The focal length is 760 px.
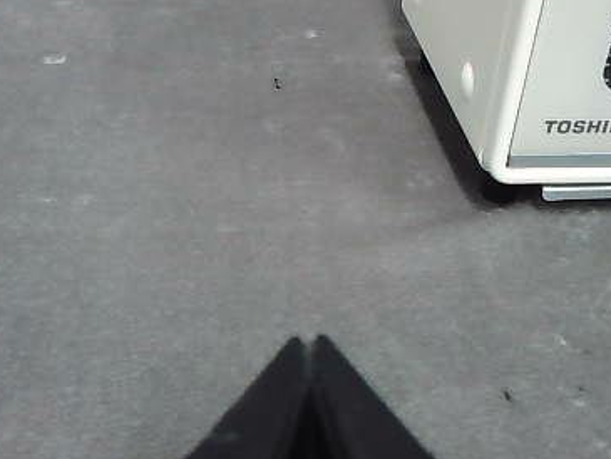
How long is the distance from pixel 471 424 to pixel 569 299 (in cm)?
8.4

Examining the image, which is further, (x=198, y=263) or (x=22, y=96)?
(x=22, y=96)

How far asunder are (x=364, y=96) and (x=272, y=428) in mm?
389

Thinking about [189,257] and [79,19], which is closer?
[189,257]

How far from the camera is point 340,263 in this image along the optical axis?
33.4 centimetres

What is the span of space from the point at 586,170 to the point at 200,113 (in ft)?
0.710

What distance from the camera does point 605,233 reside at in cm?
35.9

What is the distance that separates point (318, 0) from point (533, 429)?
16.46 inches

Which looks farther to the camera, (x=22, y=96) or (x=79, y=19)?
(x=79, y=19)

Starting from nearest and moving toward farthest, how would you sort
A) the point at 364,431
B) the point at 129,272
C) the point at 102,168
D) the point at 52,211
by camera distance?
the point at 364,431
the point at 129,272
the point at 52,211
the point at 102,168

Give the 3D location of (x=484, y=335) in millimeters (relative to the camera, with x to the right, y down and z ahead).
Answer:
(70, 42, 302)

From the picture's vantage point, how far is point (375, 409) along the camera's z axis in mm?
94

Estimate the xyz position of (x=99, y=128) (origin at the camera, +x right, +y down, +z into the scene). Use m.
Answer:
(-0.114, -0.056, 0.420)

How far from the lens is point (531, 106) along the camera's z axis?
1.051 ft

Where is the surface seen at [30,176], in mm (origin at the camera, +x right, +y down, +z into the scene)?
(-136, -26, 379)

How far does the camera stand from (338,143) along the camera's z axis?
1.368 feet

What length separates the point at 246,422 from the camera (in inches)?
3.72

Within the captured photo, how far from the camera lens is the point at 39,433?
258 mm

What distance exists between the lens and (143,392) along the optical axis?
0.273 metres

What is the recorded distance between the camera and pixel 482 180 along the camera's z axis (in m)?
0.390

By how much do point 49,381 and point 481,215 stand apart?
20.7cm

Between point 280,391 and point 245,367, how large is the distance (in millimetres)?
186

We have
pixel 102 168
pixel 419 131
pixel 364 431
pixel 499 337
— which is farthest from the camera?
pixel 419 131
